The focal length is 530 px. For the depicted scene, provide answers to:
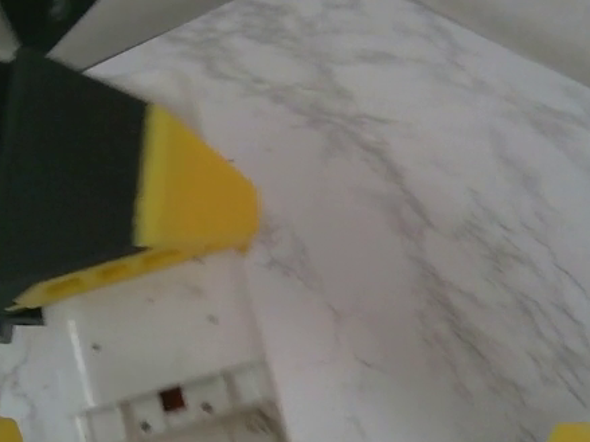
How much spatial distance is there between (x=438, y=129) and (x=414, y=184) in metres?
0.074

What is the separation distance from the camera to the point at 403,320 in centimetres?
36.9

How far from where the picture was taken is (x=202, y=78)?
0.562 metres

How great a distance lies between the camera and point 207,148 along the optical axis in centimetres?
13.5

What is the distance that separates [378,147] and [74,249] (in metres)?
0.394

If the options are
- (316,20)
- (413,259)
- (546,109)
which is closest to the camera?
(413,259)

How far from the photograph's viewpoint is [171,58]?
0.589 m

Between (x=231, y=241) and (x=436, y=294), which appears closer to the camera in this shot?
(x=231, y=241)

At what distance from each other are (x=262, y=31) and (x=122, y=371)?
54.6cm

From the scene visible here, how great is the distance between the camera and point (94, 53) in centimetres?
64.7

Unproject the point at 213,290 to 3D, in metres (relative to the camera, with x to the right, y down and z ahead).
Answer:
(-0.022, 0.019, 0.139)

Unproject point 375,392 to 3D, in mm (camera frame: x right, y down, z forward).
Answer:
(52, 111, 337)

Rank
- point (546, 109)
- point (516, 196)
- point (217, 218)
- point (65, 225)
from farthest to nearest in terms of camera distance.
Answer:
1. point (546, 109)
2. point (516, 196)
3. point (217, 218)
4. point (65, 225)

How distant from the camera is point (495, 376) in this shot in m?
0.339

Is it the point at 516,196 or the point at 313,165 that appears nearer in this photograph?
the point at 516,196

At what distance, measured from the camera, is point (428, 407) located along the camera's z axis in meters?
0.329

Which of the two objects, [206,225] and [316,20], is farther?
[316,20]

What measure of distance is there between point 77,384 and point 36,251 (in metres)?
0.038

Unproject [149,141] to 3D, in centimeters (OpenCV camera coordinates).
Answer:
(-3.4, -1.8, 12.4)

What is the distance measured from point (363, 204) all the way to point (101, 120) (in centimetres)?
33.2

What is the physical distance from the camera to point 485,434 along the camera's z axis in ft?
1.038

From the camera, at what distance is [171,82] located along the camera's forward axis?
0.159 metres

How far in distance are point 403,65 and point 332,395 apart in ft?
1.187
